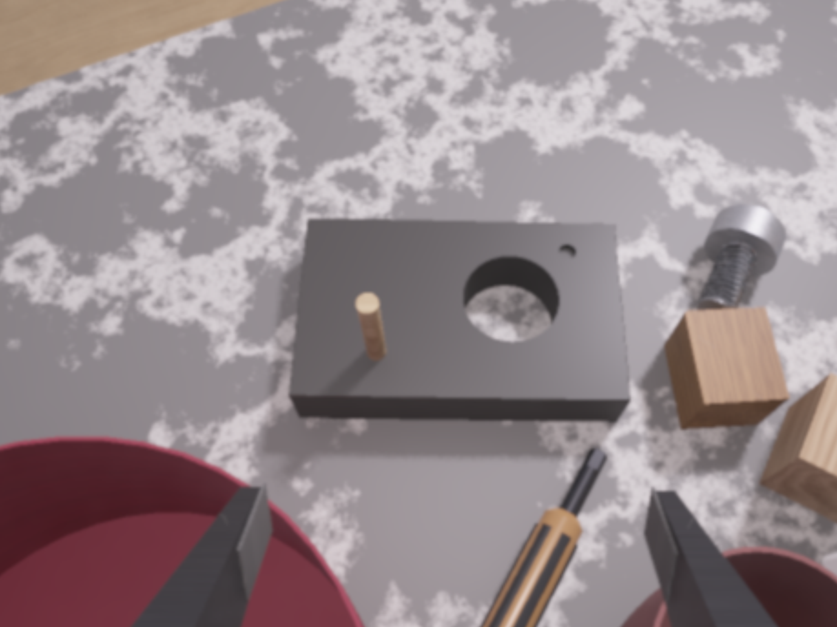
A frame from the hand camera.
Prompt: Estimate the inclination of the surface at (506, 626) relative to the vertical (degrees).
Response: approx. 82°

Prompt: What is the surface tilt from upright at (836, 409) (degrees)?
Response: approx. 90°

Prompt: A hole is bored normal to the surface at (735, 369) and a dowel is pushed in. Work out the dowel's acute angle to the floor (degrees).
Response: approx. 90°

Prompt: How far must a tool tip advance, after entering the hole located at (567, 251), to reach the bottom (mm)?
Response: approx. 4 mm

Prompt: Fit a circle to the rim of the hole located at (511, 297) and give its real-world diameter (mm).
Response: approx. 47 mm

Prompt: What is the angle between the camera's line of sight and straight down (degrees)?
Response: approx. 28°

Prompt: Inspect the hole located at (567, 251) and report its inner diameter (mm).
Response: approx. 9 mm

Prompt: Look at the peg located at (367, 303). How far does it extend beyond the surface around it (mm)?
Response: approx. 48 mm

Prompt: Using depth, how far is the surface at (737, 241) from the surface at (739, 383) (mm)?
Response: approx. 86 mm

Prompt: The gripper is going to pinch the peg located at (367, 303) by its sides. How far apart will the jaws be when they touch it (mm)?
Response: approx. 9 mm

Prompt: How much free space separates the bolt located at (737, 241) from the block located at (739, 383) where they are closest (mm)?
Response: approx. 3 mm

